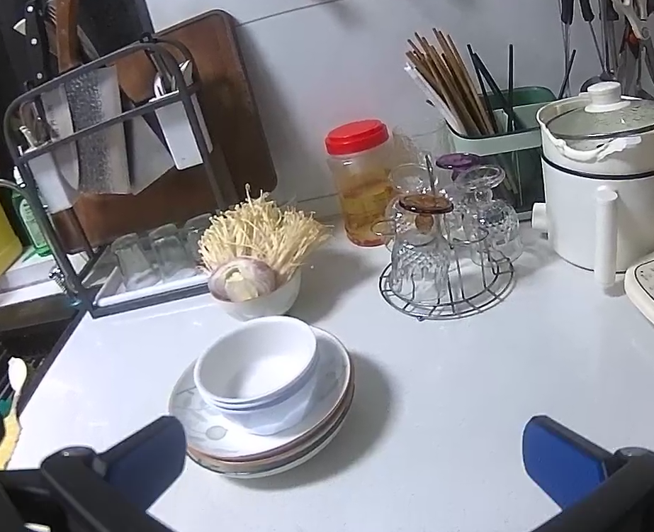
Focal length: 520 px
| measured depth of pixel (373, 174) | 751 mm |
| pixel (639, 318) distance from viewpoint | 501 mm |
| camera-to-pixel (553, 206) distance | 604 mm |
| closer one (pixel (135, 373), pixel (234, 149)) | pixel (135, 373) |
